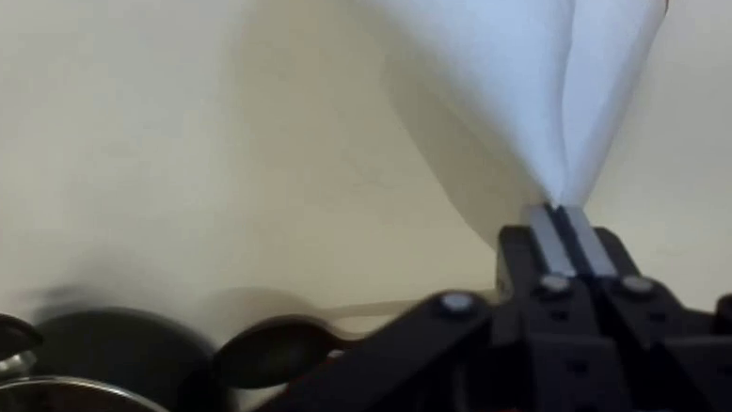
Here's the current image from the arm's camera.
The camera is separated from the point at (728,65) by 0.512 m.
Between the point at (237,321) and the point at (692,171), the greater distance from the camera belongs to the point at (237,321).
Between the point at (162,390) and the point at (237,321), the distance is 0.094 m.
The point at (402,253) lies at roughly 0.625 m from the camera.
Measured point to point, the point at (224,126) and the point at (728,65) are 0.403 m apart.
